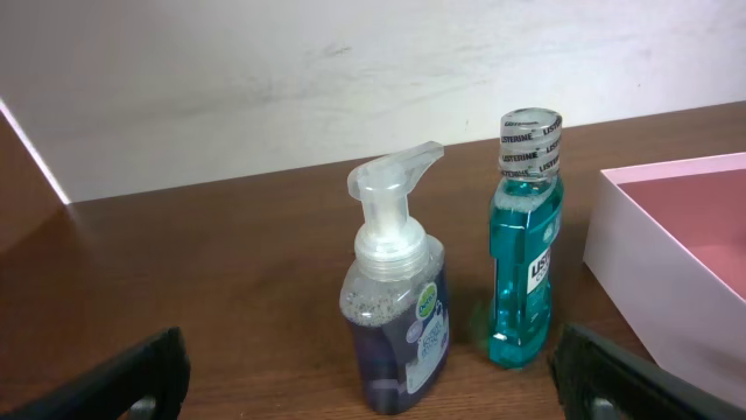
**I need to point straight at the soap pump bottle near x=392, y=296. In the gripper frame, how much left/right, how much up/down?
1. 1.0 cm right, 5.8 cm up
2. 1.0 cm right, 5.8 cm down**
2

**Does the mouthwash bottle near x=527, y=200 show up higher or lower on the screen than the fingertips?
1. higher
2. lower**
1

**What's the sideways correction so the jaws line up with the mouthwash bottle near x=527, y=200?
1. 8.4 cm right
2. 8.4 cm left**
1

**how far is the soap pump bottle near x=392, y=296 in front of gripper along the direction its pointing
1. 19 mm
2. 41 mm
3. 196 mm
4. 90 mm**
4

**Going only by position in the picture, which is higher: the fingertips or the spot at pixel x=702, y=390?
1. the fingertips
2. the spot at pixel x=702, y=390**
1

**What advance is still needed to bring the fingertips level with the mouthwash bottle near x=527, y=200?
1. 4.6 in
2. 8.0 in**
1

